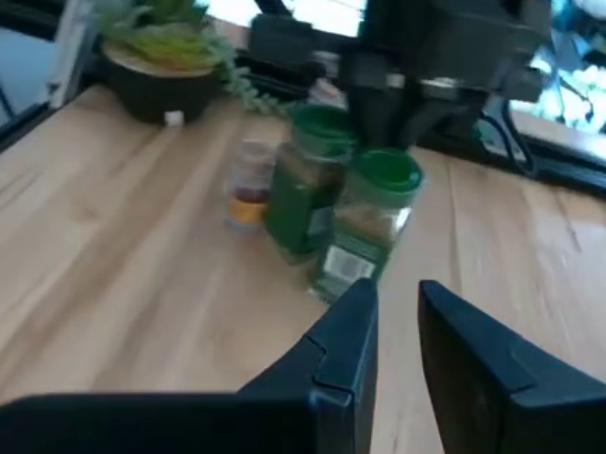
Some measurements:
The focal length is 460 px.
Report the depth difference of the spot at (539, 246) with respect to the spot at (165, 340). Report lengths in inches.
The spot at (539, 246) is farther by 5.1 inches.
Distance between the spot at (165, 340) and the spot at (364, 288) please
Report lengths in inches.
Around 8.0 inches, point to point.
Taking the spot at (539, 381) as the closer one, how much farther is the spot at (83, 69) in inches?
Roughly 14.9 inches farther from the camera.
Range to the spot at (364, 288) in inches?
Somewhere near 3.9 inches.
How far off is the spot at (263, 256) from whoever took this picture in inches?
Its depth is about 13.1 inches.
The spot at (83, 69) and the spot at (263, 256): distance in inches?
They're about 10.2 inches apart.
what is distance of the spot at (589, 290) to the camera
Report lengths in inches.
About 14.6 inches.
